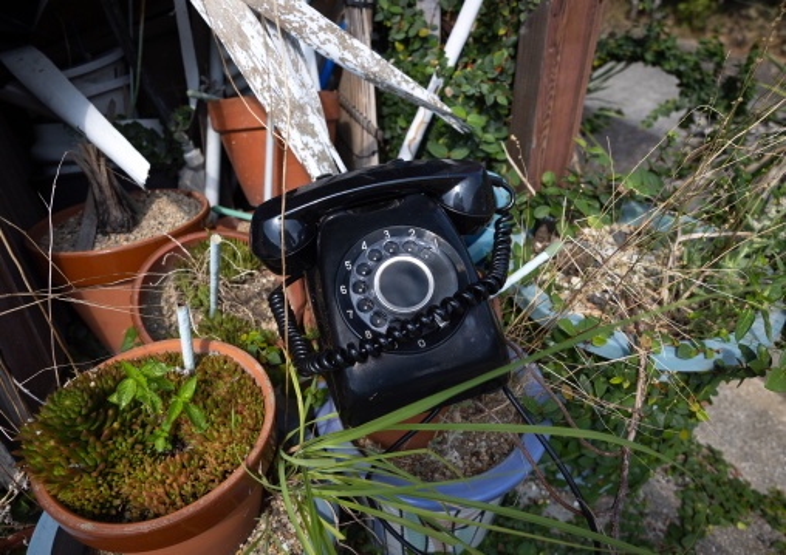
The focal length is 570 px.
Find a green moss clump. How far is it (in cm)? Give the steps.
Location: (126, 450)
Opposite edges: (23, 466), (262, 416)
Size in the image = √((262 - 23)² + (466 - 416)²) = 244 px
Real size ≈ 21.2 cm
Distance from the camera = focal length · real size / size in the image = 570 · 21.2 / 244 = 49.5 cm
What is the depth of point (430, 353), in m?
0.48
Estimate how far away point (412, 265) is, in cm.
50.4
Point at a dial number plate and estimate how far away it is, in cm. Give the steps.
Location: (398, 282)
Opposite edges: (338, 305), (460, 258)
Size in the image = √((460 - 338)² + (305 - 258)²) = 131 px
Real size ≈ 11.4 cm
Distance from the camera = focal length · real size / size in the image = 570 · 11.4 / 131 = 49.6 cm
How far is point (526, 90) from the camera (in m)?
0.84
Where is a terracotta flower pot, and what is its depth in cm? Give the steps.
Location: (104, 272)
Opposite edges: (65, 292), (209, 209)
Size in the image = √((209 - 65)² + (292 - 209)²) = 166 px
Real size ≈ 22.7 cm
Distance from the camera = focal length · real size / size in the image = 570 · 22.7 / 166 = 77.9 cm
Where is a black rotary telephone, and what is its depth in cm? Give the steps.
Location: (390, 279)
Opposite edges: (365, 170), (415, 399)
Size in the image = √((415 - 365)² + (399 - 170)²) = 234 px
Real size ≈ 20.6 cm
Distance from the camera = focal length · real size / size in the image = 570 · 20.6 / 234 = 50.2 cm
